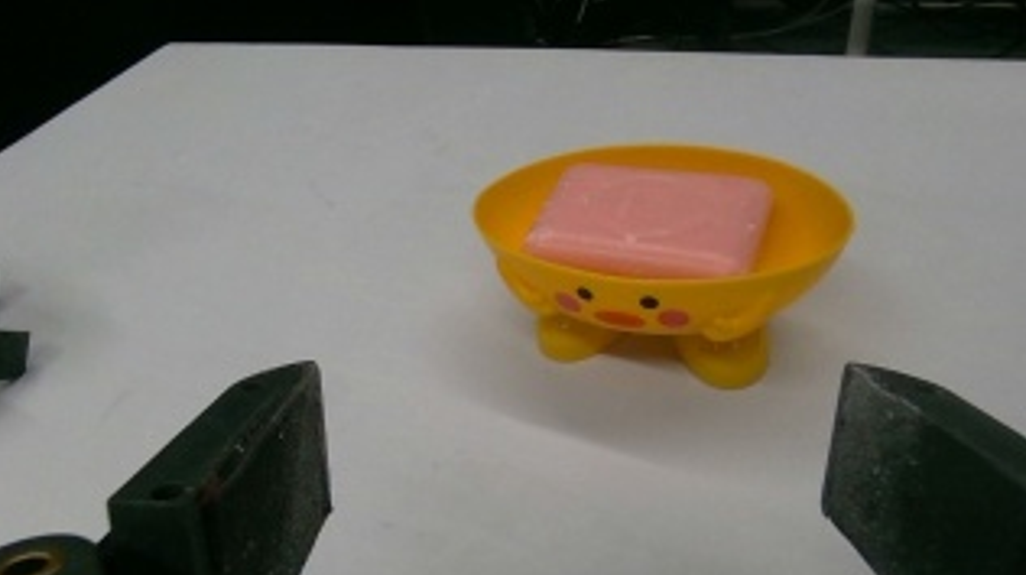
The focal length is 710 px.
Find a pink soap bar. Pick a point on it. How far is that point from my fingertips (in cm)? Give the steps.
Where the fingertips would meet: pixel (574, 420), depth: about 11.2 cm
Pink soap bar: pixel (631, 222), depth: about 23.3 cm
Forward = object depth - fingertip depth = 23.3 - 11.2 = 12.1 cm
Right of the fingertips: about 2.8 cm
Down from the fingertips: about -5.8 cm
Distance = sqrt(forward^2 + right^2 + down^2) = sqrt(12.1^2 + 2.8^2 + (-5.8)^2) = 13.7 cm
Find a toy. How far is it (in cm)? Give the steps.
Position in the image: (592, 306)
Opposite edges: (478, 227), (814, 284)
Apparent span = sqrt((814 - 478)^2 + (284 - 227)^2) = 341 px
Actual span: about 11.5 cm
Depth = focal length * actual span / apparent span = 710 * 11.5 / 341 = 23.9 cm
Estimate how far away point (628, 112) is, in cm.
39.0
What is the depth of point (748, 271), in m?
0.22
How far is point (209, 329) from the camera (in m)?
0.33
